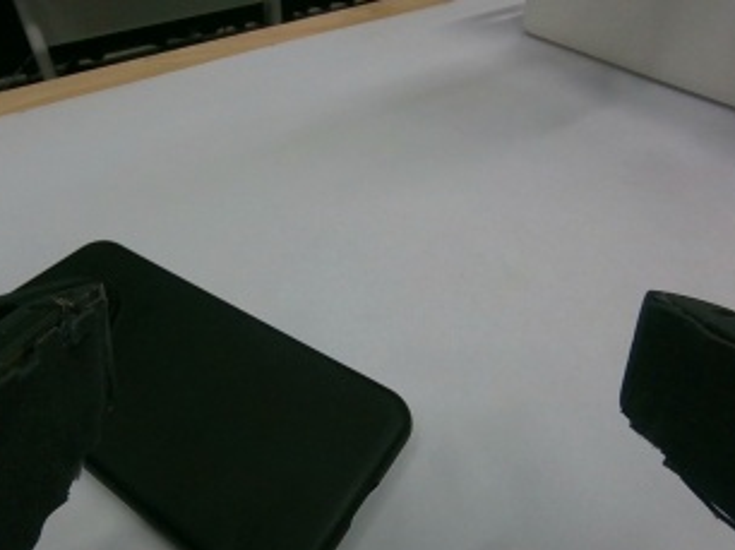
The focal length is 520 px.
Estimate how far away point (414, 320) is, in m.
0.21
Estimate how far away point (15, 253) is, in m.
0.24
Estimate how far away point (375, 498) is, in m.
0.16
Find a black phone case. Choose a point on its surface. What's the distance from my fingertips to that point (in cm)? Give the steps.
Where the fingertips would meet: at (367, 318), depth ≈ 11.2 cm
Black phone case: at (246, 450), depth ≈ 15.8 cm
Ahead = object depth - fingertip depth = 15.8 - 11.2 = 4.6 cm
Right of the fingertips ≈ -3.2 cm
Down from the fingertips ≈ 4.3 cm
Straight-line distance = √(ahead² + right² + down²) = √(4.6² + (-3.2)² + 4.3²) = 7.1 cm
